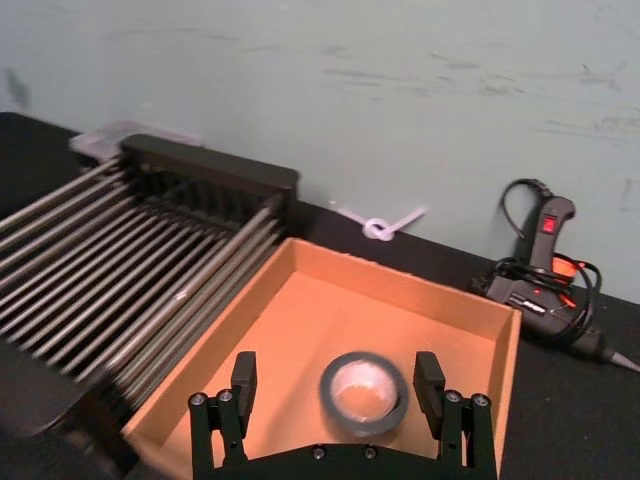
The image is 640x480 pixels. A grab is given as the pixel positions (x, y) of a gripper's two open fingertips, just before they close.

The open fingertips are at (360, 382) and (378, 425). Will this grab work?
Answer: No

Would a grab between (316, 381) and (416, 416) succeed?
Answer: Yes

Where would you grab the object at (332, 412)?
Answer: [[304, 396], [422, 414]]

